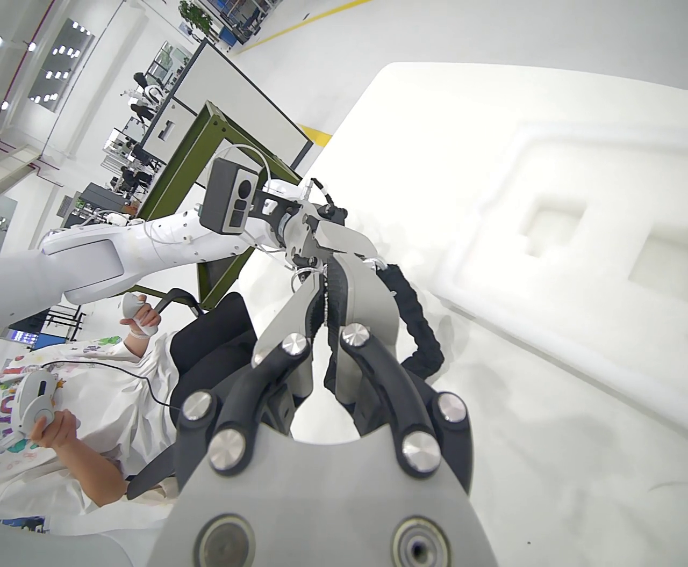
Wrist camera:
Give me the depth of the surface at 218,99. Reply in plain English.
I'd estimate 150 cm.
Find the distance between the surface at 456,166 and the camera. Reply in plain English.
Estimated at 33 cm.
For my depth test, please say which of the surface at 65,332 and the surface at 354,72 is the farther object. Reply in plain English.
That would be the surface at 65,332.
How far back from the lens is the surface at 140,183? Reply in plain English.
I'd say 476 cm.
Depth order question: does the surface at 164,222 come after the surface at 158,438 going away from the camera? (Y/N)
N
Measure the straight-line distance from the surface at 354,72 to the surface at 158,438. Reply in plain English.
I get 239 cm.
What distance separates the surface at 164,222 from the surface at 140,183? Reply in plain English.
Estimated: 575 cm.
